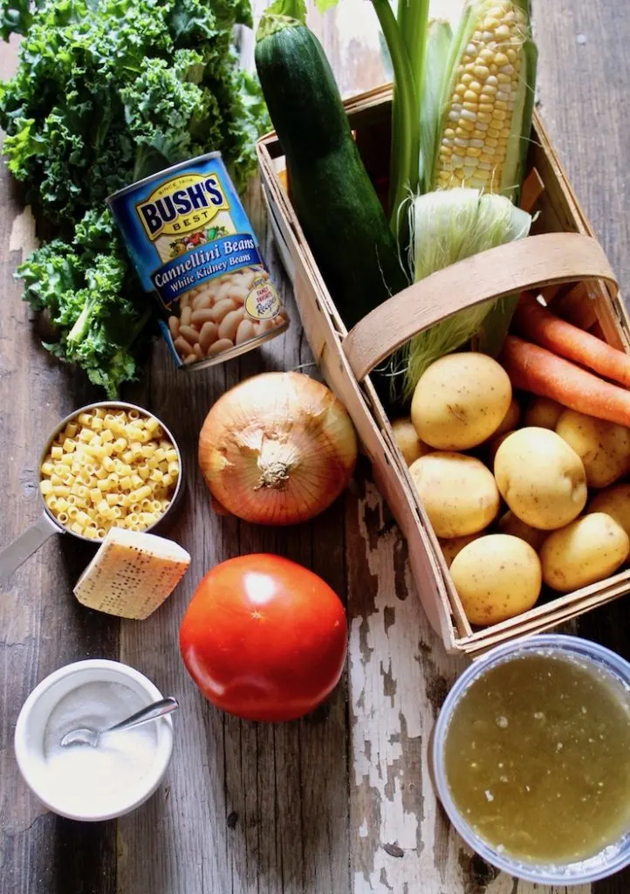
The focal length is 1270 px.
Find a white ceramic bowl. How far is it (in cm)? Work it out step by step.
Location: (39, 721)
Opposite edges: (51, 673), (126, 813)
Span in pixels = sqrt((126 - 51)**2 + (813 - 673)**2) = 159 px
Actual span ~ 8.7 cm
Depth = focal length * actual span / span in pixels = 1270 * 8.7 / 159 = 69.5 cm
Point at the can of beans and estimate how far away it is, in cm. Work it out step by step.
Location: (198, 261)
Opposite edges: (160, 172), (237, 354)
Span in pixels = sqrt((237 - 160)**2 + (354 - 172)**2) = 198 px
Actual span ~ 11.1 cm
Depth = focal length * actual span / span in pixels = 1270 * 11.1 / 198 = 71.2 cm
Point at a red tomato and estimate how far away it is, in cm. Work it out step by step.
Location: (263, 637)
Opposite edges: (205, 576), (323, 700)
Span in pixels = sqrt((323 - 205)**2 + (700 - 576)**2) = 171 px
Actual span ~ 9.4 cm
Depth = focal length * actual span / span in pixels = 1270 * 9.4 / 171 = 69.8 cm
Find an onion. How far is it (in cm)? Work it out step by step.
Location: (278, 448)
Opposite edges: (205, 477), (349, 421)
Span in pixels = sqrt((349 - 205)**2 + (477 - 421)**2) = 155 px
Actual span ~ 8.8 cm
Depth = focal length * actual span / span in pixels = 1270 * 8.8 / 155 = 72.1 cm
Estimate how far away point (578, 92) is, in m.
0.808
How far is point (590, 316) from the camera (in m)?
0.716
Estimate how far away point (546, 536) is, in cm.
69.2
